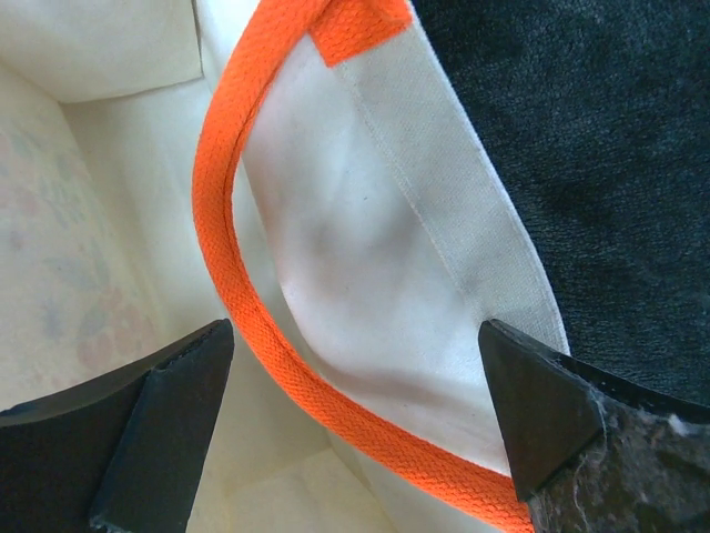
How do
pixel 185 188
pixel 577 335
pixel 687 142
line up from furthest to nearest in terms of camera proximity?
pixel 185 188, pixel 577 335, pixel 687 142

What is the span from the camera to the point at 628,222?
0.390ft

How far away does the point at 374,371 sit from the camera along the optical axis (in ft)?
0.555

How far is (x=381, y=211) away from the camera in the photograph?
14.5 cm

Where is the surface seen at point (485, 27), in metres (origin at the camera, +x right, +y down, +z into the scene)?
(0.035, -0.068, 0.120)

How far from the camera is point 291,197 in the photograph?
16.2 cm

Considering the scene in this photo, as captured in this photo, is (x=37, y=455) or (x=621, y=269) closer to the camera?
(x=37, y=455)

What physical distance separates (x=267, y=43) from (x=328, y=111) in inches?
1.01

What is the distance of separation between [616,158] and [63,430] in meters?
0.139

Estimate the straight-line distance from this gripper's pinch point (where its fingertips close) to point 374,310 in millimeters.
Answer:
14

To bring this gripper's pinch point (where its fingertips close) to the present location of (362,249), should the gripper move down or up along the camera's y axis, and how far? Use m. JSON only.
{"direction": "up", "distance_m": 0.026}

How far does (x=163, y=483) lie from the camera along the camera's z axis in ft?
0.340

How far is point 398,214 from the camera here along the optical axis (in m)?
0.142

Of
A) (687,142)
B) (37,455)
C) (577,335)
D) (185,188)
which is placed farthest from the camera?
(185,188)

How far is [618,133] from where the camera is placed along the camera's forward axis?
115mm

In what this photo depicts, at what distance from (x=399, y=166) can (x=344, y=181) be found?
0.022m

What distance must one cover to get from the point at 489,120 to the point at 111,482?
0.129 m

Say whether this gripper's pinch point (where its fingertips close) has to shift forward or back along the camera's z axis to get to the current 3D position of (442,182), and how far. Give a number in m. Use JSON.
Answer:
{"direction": "back", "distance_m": 0.019}

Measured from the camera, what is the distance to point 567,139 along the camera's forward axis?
0.391 ft

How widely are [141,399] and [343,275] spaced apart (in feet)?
0.279

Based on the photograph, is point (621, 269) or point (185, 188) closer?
point (621, 269)

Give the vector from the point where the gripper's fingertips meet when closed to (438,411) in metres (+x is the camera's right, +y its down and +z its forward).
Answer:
(0.030, 0.032, 0.008)

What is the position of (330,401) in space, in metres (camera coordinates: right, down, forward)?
(-0.012, 0.052, 0.175)

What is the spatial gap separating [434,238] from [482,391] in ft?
0.177

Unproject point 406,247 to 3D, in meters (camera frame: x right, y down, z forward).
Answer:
(0.016, -0.008, 0.145)

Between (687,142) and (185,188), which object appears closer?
(687,142)

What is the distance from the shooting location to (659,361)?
0.125 metres
